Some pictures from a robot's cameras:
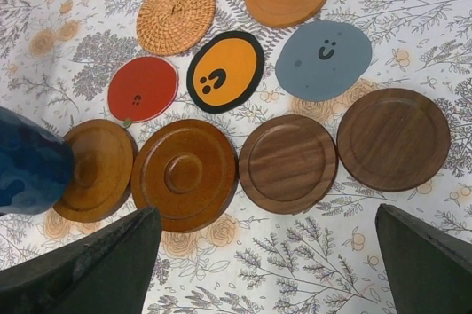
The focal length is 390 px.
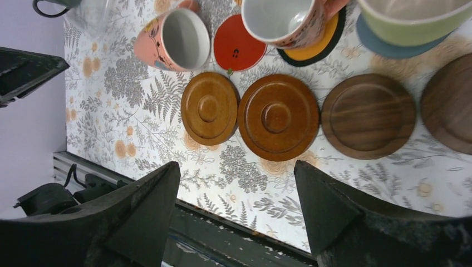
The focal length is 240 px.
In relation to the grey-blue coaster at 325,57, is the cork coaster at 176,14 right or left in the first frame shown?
left

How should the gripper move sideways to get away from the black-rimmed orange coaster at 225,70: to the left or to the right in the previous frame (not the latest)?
right

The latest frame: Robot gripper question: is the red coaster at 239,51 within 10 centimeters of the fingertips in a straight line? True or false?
false

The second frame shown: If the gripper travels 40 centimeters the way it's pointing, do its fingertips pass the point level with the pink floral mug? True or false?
true

